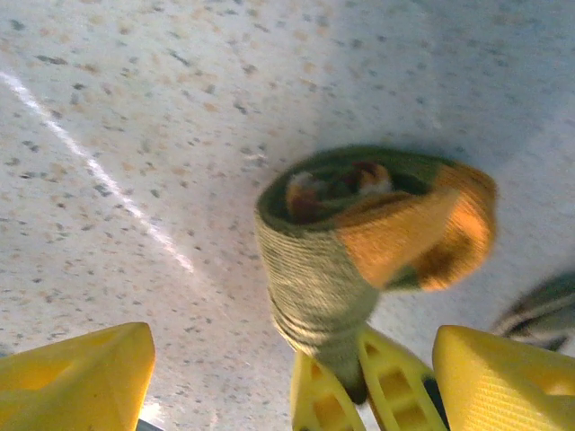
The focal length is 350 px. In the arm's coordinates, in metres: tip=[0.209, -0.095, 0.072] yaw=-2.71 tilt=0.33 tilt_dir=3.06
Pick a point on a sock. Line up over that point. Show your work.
Sock: at (359, 243)
Where the gripper would land: (267, 267)
Error right in the image ≈ 0.025 m
Error up in the image ≈ 0.015 m
Image right, in the arm's axes = (cos(yaw), sin(yaw)) = (cos(-2.71), sin(-2.71)) = (-0.908, -0.418)
Image up, in the arm's axes = (-sin(yaw), cos(yaw)) = (0.418, -0.908)
Move = error right × image right + error up × image up = 0.025 × (-0.908, -0.418) + 0.015 × (0.418, -0.908) = (-0.016, -0.024) m
Goal = tip + move = (0.209, -0.095) + (-0.016, -0.024) = (0.193, -0.119) m
Distance to move = √((-0.016)² + (-0.024)²) = 0.029 m
Lined up already (within 0.02 m)? 0.029 ≥ 0.02, so no
